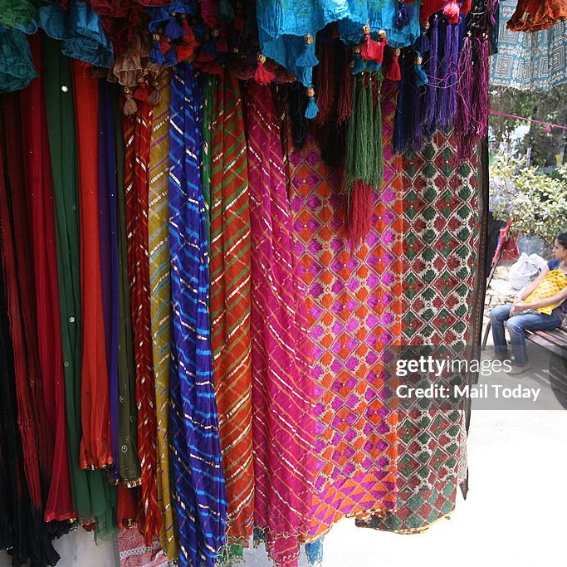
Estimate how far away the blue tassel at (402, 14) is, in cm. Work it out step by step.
Edge pixels: (405, 0), (399, 28)
Real size ≈ 5.9 cm
Apparent size = √((405 − 399)² + (28 − 0)²) = 29 px
Focal length ≈ 490 px
Distance = focal length × real size / apparent size = 490 × 5.9 / 29 = 99.7 cm
